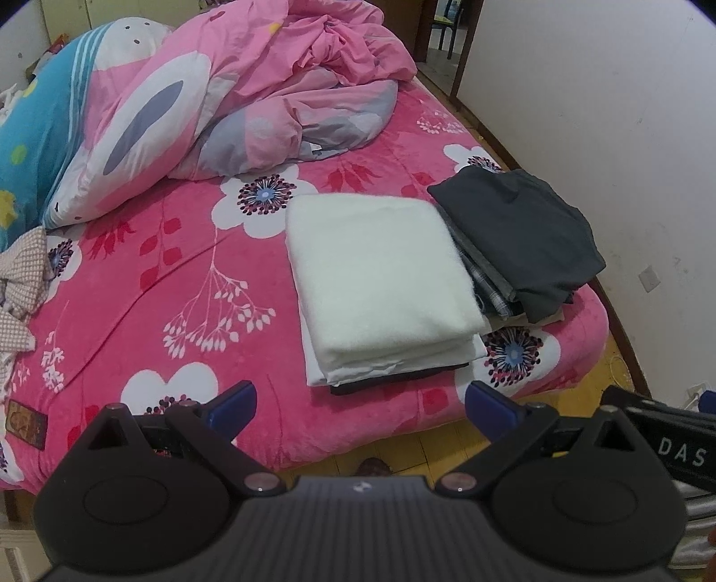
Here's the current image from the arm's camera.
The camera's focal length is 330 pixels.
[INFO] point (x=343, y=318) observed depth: 411mm.
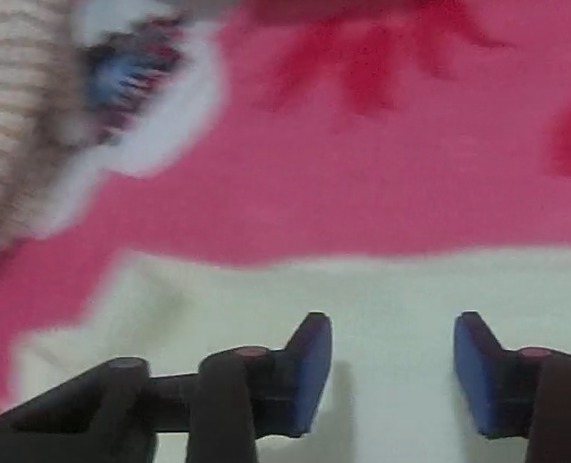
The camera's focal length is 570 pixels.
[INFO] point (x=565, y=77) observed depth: 248mm.
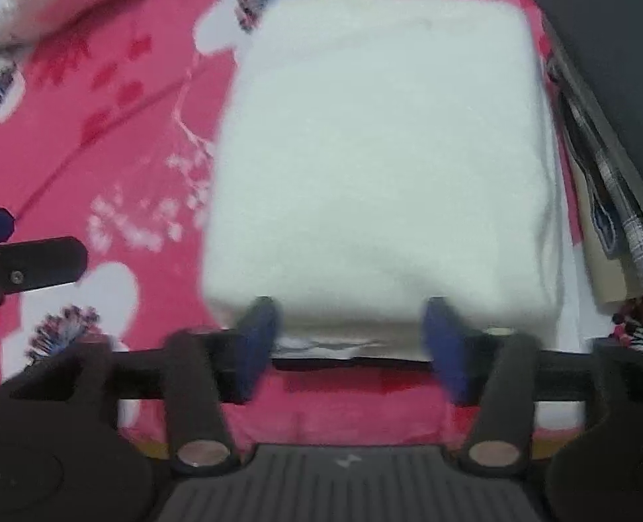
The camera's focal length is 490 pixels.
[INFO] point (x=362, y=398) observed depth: 429mm.
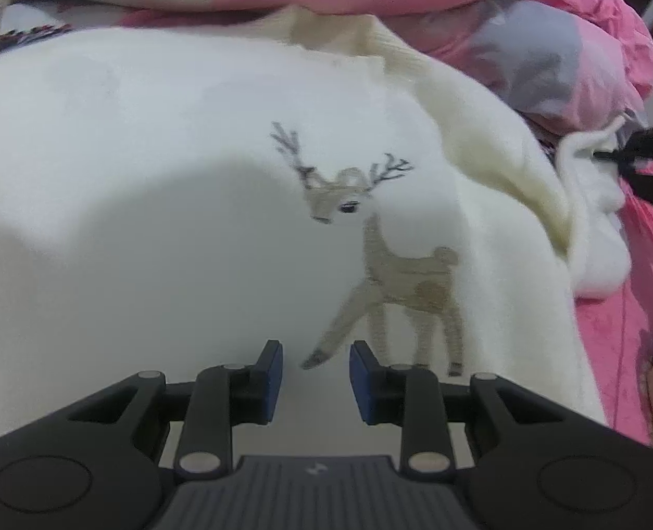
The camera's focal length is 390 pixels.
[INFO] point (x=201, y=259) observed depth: 201mm.
